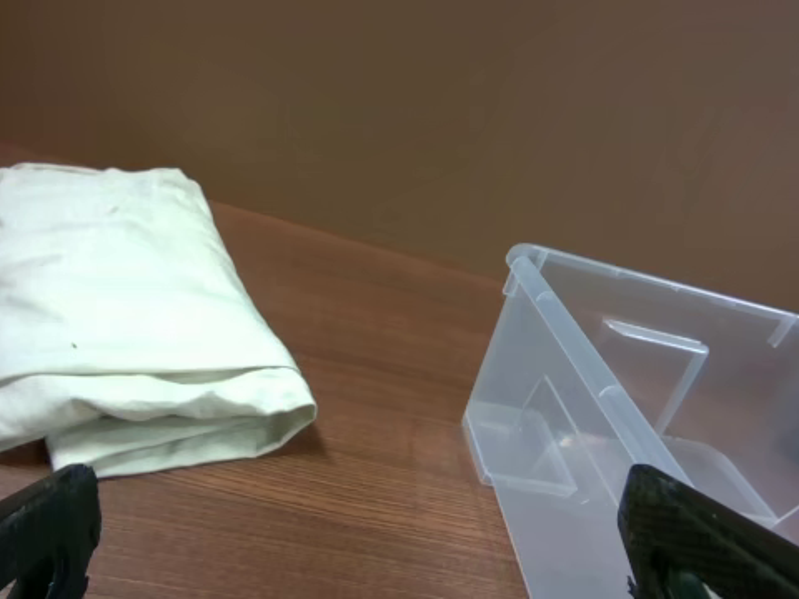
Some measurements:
Tell me the sideways offset of the container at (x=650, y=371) relative to the end effector. Give it in cm. Use a full sentence.
Answer: Seen from the wrist camera, the container is offset from the fingertips by 21.3 cm to the right.
Tell me the sideways offset of the white cloth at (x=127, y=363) relative to the end effector. Give it in cm. Use a full sentence.
Answer: Seen from the wrist camera, the white cloth is offset from the fingertips by 12.7 cm to the left.
Depth estimate for the white cloth, please. Give it in cm. Use a full sentence.
Answer: The white cloth appears at a camera distance of 29.2 cm.
How far away does the container sit from the point where this was shot? Give it in cm. Tell me briefly.
Answer: From the lens, the container is about 39.9 cm away.
